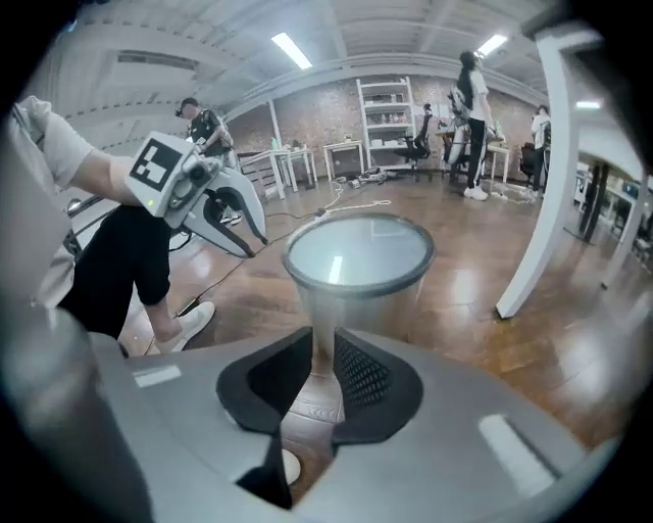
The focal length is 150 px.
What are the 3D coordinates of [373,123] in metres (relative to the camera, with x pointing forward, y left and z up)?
(2.333, -0.898, 2.610)

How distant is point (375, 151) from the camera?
258.2 centimetres

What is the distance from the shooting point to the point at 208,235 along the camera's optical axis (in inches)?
6.33

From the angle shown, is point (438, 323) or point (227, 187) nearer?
point (227, 187)

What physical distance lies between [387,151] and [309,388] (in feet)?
11.468

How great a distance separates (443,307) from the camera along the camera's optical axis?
1.170 ft

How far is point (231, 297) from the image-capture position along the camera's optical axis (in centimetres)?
50.3

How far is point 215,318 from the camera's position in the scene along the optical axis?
1.409 ft

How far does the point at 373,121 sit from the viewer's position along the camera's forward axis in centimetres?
231.4

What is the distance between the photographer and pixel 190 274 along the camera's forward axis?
27.74 inches

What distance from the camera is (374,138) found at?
249.4 centimetres

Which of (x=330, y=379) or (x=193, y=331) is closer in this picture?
(x=330, y=379)

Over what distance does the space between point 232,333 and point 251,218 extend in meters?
0.375

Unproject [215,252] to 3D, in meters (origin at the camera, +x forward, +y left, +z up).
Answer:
(0.878, 0.727, 0.038)

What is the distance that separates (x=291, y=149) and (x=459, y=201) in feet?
9.046

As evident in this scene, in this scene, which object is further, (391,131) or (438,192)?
(391,131)

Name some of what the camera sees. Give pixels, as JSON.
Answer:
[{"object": "wastebasket", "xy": [357, 259]}]

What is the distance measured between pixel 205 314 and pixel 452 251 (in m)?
0.971
